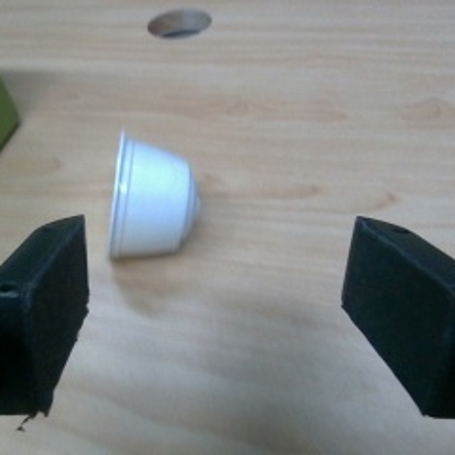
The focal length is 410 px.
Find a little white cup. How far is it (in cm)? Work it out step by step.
Pixel: (154, 200)
Edges: (151, 255), (161, 151)
Apparent size = sqrt((161 - 151)**2 + (255 - 151)**2) = 104 px
Physical size ~ 4.3 cm
Distance from the camera = focal length * physical size / apparent size = 410 * 4.3 / 104 = 17.0 cm
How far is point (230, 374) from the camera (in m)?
0.143
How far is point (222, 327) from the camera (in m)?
0.154
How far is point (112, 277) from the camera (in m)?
0.174
